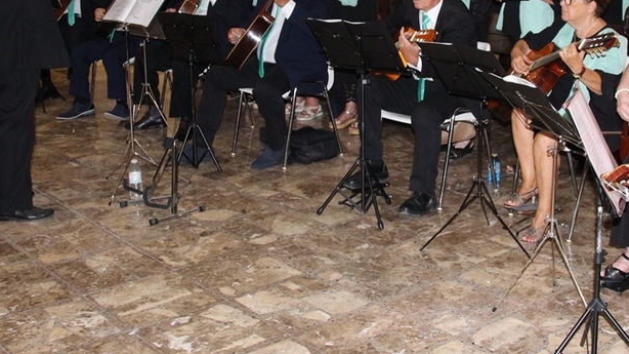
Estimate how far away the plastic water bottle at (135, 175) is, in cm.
583.6
